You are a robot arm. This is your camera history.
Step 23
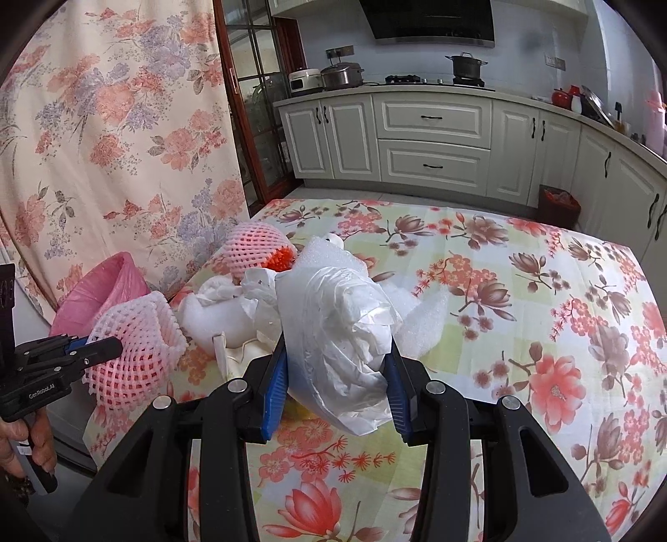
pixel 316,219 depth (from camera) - 0.4 metres.
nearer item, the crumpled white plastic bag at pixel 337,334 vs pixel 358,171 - The crumpled white plastic bag at pixel 337,334.
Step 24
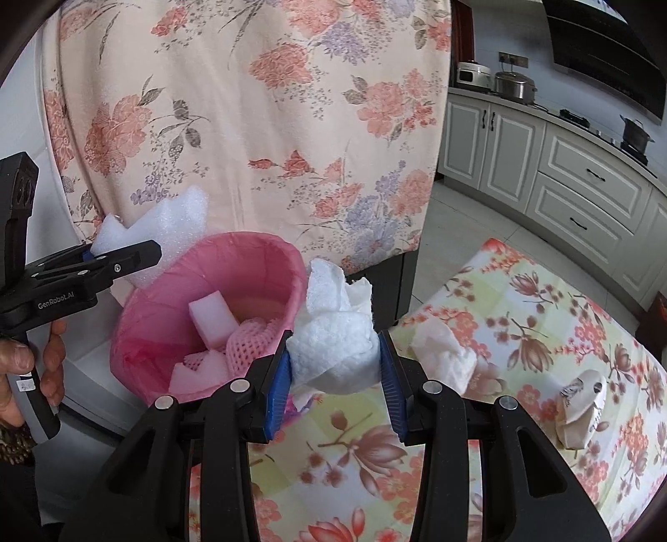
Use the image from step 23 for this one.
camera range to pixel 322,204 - 0.5 metres.
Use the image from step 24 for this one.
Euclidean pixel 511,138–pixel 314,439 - 1.7 metres.
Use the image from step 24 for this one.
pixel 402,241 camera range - 0.6 metres.
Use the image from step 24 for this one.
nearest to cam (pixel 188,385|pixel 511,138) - Pixel 188,385.
